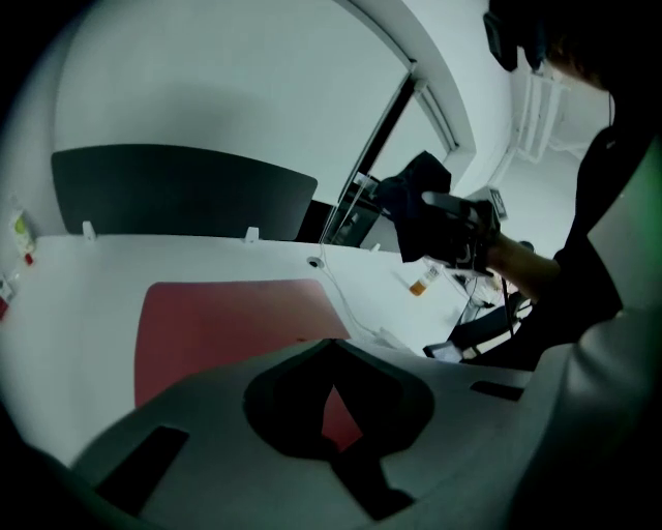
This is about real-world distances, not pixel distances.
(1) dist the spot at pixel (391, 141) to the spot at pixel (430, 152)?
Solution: The distance is about 400 mm.
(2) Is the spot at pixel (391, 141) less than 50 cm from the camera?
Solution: no
